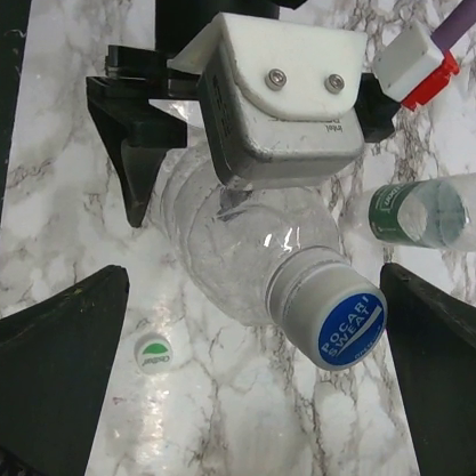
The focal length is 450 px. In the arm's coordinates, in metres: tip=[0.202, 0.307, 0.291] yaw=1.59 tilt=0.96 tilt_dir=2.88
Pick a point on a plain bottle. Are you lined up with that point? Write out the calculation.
Plain bottle: at (473, 212)
Going straight down, the gripper lands at: (225, 268)
Error right in the picture ≈ 0.208 m
Error up in the picture ≈ 0.027 m
Picture right, in the arm's axes = (cos(yaw), sin(yaw)) = (cos(1.59), sin(1.59)) = (-0.019, 1.000)
Picture up, in the arm's axes = (-sin(yaw), cos(yaw)) = (-1.000, -0.019)
Move = error right * picture right + error up * picture up = 0.208 * (-0.019, 1.000) + 0.027 * (-1.000, -0.019) = (-0.031, 0.207) m
New position = tip + move = (0.202, 0.307) + (-0.031, 0.207) = (0.171, 0.514) m
Distance to move = sqrt((-0.031)^2 + 0.207^2) = 0.209 m
Lined up (within 0.02 m)? 0.209 >= 0.02, so no
